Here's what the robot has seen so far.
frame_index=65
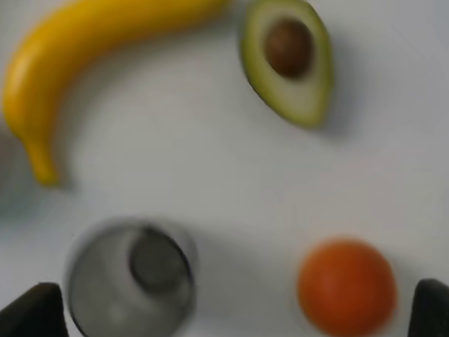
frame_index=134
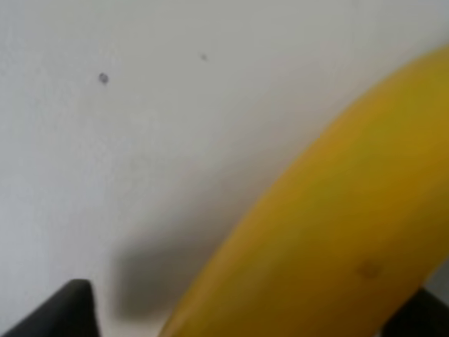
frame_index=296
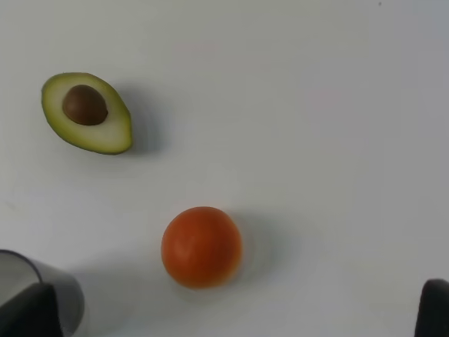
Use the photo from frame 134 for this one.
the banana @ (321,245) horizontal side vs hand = Right.
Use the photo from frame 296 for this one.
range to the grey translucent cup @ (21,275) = 13.3 inches.
